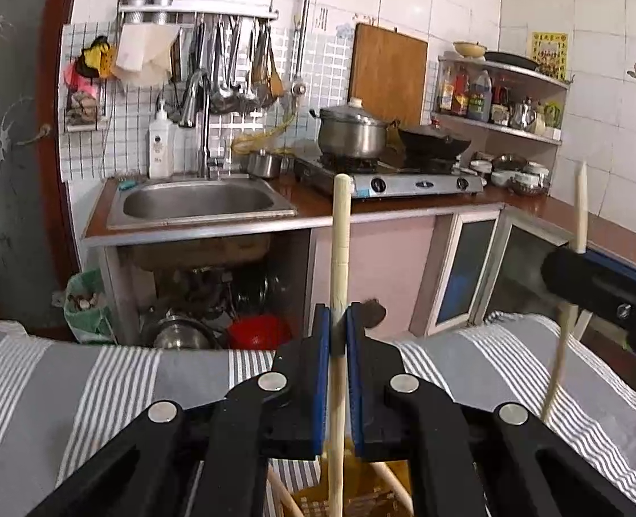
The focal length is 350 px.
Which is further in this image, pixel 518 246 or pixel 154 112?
pixel 518 246

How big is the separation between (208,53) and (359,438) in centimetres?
129.7

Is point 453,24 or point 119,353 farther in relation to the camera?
point 453,24

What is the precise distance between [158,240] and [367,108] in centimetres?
111.7

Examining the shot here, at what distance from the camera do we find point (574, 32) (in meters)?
1.214

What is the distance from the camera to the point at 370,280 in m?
1.241

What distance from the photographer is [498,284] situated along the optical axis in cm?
146.1

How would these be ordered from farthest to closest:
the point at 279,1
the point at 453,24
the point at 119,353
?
the point at 453,24, the point at 279,1, the point at 119,353

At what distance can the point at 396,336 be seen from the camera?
148.1cm

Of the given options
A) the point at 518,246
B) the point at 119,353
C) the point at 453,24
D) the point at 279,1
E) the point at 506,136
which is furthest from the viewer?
the point at 506,136

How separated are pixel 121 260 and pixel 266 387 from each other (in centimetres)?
97.9

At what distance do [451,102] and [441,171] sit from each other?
61.0 centimetres

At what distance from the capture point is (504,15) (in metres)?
1.579

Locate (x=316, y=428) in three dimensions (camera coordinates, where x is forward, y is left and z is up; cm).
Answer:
(7.2, 0.1, -3.8)

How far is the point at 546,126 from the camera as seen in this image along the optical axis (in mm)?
1474

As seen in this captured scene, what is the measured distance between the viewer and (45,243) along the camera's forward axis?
1.115m

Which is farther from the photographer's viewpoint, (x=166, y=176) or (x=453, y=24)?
(x=453, y=24)

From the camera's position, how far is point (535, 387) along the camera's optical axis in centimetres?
39.5

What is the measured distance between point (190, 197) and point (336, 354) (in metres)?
1.022

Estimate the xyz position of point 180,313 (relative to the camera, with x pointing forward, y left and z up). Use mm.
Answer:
(1219, 506, -207)

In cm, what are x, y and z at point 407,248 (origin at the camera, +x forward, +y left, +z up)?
(126.8, -32.8, 3.4)

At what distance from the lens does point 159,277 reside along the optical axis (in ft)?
4.574

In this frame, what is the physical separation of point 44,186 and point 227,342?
934 mm
